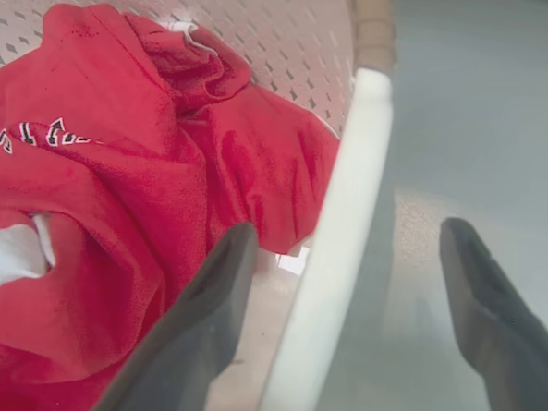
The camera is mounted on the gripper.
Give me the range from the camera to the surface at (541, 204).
18.2 cm
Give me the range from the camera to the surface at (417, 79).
20.1 cm
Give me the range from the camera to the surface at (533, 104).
18.3 cm
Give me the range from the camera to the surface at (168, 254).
19.3 cm
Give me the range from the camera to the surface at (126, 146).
18.9 cm
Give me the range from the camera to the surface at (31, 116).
19.4 cm
